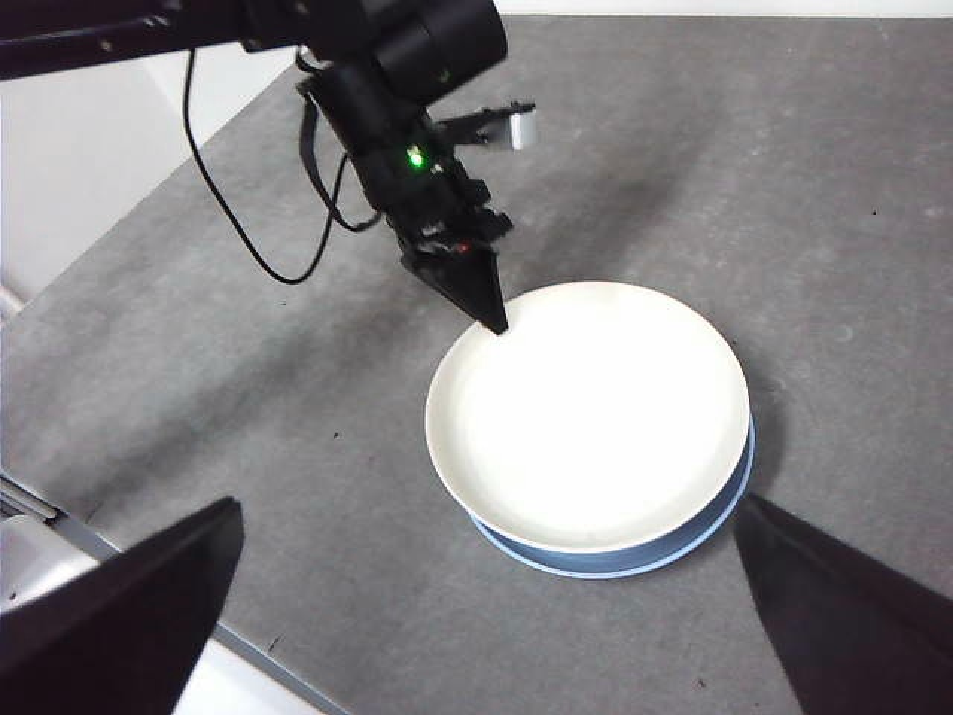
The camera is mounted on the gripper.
The white plate at (588, 413) is located 34.1 centimetres from the end effector's fingertips.
Measured from the fingertips, the blue plate at (715, 522) is 30.5 centimetres away.
